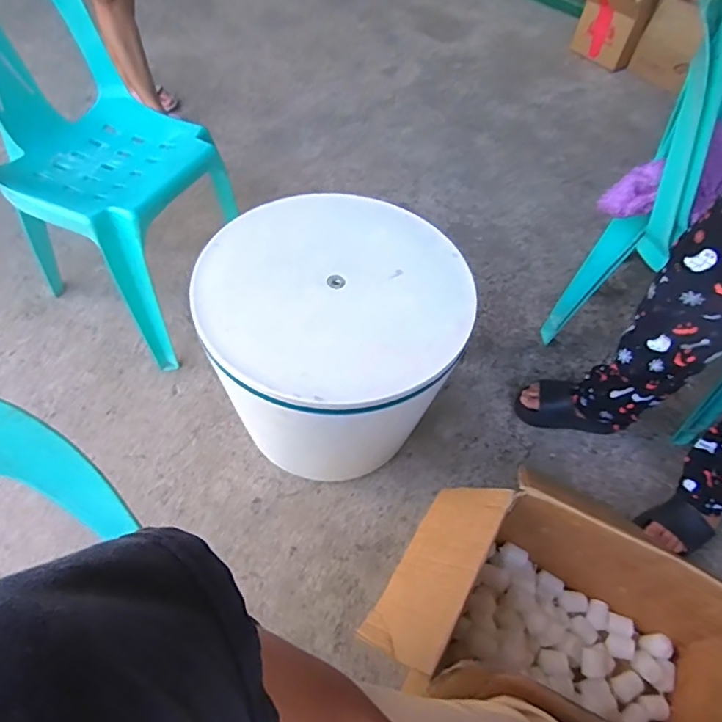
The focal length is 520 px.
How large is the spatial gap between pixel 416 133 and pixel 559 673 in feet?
5.977

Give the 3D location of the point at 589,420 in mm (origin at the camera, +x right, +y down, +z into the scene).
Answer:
(529, 138, 1200)

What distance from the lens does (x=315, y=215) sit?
1002 mm

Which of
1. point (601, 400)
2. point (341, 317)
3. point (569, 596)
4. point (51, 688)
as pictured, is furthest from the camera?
point (601, 400)

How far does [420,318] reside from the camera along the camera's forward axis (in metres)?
0.882

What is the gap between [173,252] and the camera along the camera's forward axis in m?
1.487

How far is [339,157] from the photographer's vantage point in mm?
1872

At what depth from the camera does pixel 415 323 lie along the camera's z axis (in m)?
0.876

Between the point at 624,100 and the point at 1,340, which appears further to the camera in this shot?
the point at 624,100

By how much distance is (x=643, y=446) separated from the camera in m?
1.245

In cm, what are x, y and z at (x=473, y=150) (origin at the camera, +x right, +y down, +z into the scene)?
(43.3, -81.0, 199.1)

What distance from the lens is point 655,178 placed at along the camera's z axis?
1030 mm

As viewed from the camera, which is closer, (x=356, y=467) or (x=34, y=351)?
(x=356, y=467)

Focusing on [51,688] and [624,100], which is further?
[624,100]

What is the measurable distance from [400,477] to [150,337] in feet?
2.110

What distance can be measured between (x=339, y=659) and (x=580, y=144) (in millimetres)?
2035

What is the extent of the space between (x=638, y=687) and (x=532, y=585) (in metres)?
0.232

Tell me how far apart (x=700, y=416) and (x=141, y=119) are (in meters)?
1.425

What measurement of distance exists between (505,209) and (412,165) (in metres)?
0.374

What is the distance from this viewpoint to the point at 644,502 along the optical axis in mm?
1168

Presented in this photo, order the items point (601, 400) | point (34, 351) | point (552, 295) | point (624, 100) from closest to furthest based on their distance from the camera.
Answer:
point (601, 400) → point (34, 351) → point (552, 295) → point (624, 100)

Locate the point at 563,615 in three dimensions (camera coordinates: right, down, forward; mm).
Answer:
(368, 462, 941)

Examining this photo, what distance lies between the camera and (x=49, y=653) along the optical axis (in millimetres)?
124
